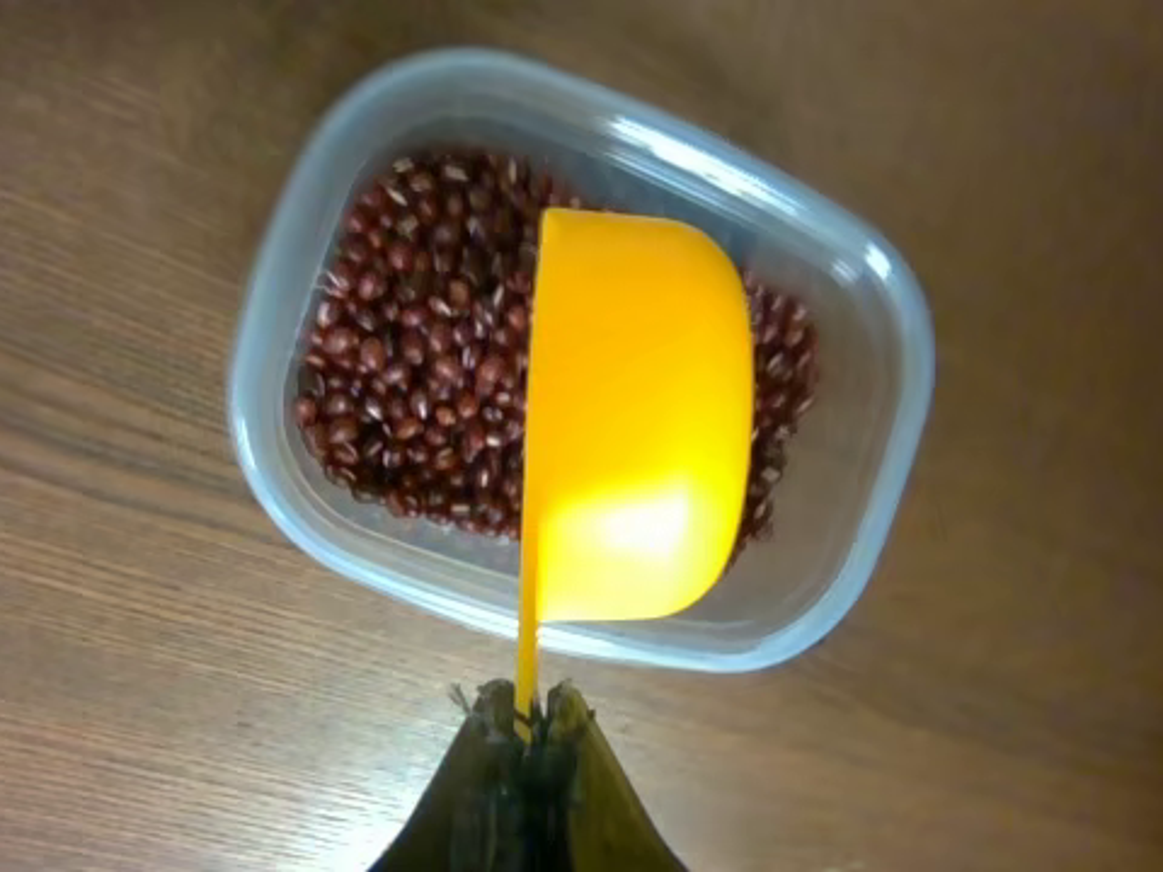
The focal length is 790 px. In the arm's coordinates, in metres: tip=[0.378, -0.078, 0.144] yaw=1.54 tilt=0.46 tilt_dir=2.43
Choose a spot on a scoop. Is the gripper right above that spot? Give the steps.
Scoop: pixel (640, 335)
Where the gripper would land: (431, 567)
Offset right in the picture ≈ 0.017 m
Offset up in the picture ≈ 0.048 m
Picture right, in the arm's axes = (cos(yaw), sin(yaw)) = (cos(1.54), sin(1.54)) = (0.031, 1.000)
Picture up, in the arm's axes = (-sin(yaw), cos(yaw)) = (-1.000, 0.031)
Move = offset right * picture right + offset up * picture up = 0.017 * (0.031, 1.000) + 0.048 * (-1.000, 0.031) = (-0.047, 0.018) m
New position = tip + move = (0.378, -0.078) + (-0.047, 0.018) = (0.331, -0.060) m
Length of the move = sqrt((-0.047)^2 + 0.018^2) = 0.050 m
Lined up (within 0.02 m)? 0.050 >= 0.02, so no
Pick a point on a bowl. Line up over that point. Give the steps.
Bowl: pixel (459, 95)
Where the gripper would land: (431, 567)
Offset right in the picture ≈ 0.006 m
Offset up in the picture ≈ 0.100 m
Picture right, in the arm's axes = (cos(yaw), sin(yaw)) = (cos(1.54), sin(1.54)) = (0.031, 1.000)
Picture up, in the arm's axes = (-sin(yaw), cos(yaw)) = (-1.000, 0.031)
Move = offset right * picture right + offset up * picture up = 0.006 * (0.031, 1.000) + 0.100 * (-1.000, 0.031) = (-0.100, 0.009) m
New position = tip + move = (0.378, -0.078) + (-0.100, 0.009) = (0.278, -0.069) m
Length of the move = sqrt((-0.100)^2 + 0.009^2) = 0.100 m
Lined up already (within 0.02 m)? 0.100 >= 0.02, so no
